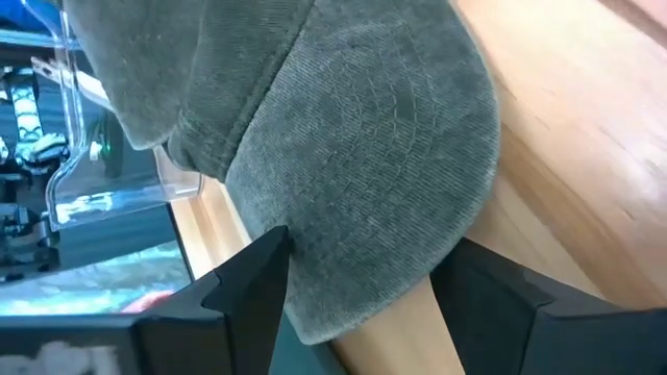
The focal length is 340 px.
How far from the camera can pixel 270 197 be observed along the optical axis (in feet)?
0.427

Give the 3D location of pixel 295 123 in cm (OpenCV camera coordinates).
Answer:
(-1.3, -2.3, 12.2)

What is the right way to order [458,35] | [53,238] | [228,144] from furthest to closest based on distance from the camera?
[53,238] → [228,144] → [458,35]

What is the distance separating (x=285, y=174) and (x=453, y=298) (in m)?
0.070

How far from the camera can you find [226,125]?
0.144 metres

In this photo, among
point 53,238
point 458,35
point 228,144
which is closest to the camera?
point 458,35

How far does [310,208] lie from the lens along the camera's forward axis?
117 mm

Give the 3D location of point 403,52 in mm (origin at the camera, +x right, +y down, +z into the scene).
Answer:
(22, -41, 101)

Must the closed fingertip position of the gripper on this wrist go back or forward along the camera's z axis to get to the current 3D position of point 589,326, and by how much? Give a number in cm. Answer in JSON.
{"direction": "back", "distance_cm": 6.0}

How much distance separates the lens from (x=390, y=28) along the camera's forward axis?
104 mm

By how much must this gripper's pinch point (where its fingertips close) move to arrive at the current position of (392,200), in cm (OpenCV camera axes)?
(0.8, -1.5, -0.8)

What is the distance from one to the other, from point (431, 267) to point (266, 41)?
0.100 m

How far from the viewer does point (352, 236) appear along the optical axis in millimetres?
108

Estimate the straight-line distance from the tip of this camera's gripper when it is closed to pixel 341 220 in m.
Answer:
0.011

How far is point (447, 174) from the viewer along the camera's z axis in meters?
0.094

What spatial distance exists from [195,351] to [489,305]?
0.059 meters

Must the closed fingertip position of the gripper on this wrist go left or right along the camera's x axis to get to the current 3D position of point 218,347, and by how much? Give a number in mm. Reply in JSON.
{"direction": "left", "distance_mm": 28}

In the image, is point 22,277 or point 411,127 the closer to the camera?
point 411,127

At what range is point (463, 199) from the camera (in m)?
0.092

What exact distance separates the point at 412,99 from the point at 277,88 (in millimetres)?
55

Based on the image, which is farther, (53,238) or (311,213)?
(53,238)

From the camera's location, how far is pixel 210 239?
0.989 ft

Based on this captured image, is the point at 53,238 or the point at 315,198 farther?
the point at 53,238

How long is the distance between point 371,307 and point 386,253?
18 millimetres

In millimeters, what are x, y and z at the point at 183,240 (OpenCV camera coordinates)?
(-159, 56, 365)

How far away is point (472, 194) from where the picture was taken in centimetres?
9.1
